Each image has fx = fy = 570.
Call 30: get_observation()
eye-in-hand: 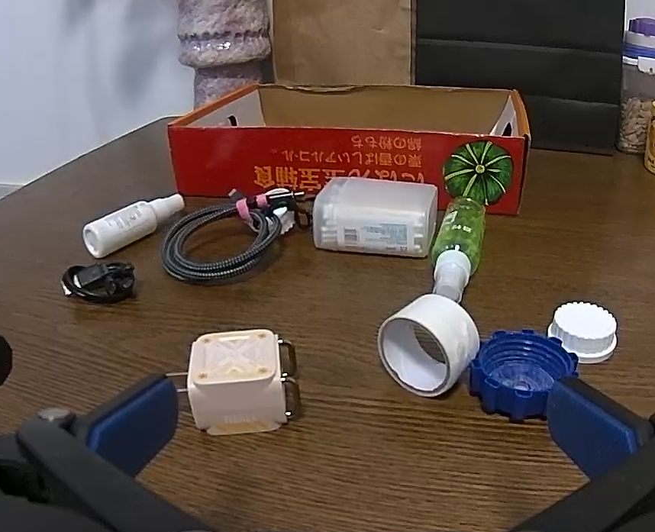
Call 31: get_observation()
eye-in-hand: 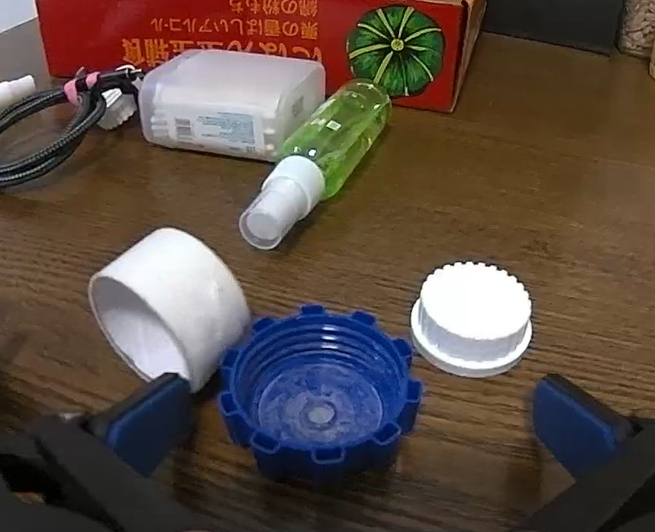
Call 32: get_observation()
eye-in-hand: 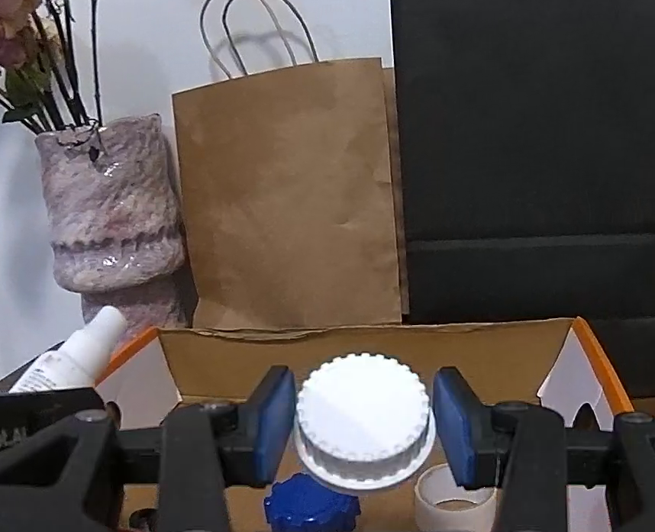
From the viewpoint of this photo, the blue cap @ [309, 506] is 29.6 cm away.
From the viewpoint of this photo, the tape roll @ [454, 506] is 27.8 cm away.
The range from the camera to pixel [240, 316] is 51.9 cm.
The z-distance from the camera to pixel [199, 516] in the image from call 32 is 6.5 cm.
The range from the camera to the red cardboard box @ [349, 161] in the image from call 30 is 48.5 cm.
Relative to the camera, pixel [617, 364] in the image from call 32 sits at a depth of 38.3 cm.
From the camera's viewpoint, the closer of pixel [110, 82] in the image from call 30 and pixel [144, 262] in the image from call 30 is pixel [144, 262] in the image from call 30.
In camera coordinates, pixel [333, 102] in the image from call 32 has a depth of 44.8 cm.
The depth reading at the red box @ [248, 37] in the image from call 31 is 34.3 cm.
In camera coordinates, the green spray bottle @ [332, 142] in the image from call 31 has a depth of 24.5 cm.
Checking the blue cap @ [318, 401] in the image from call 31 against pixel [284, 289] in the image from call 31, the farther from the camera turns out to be pixel [284, 289] in the image from call 31.
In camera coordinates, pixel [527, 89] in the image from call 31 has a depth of 37.9 cm.
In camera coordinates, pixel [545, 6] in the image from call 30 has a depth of 58.2 cm.
